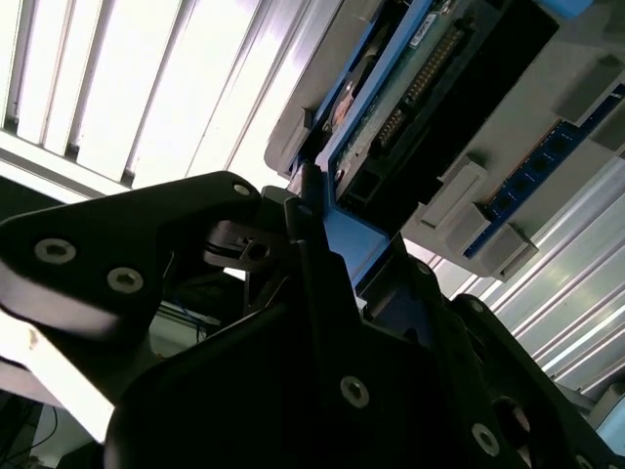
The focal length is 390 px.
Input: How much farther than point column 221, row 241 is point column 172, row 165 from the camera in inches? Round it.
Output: 7
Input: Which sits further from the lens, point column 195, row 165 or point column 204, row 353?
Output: point column 195, row 165
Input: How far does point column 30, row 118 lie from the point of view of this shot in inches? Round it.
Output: 10
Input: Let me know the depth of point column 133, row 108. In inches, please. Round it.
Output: 10
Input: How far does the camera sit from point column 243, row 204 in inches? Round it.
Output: 4
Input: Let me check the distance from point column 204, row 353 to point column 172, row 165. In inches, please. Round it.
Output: 9
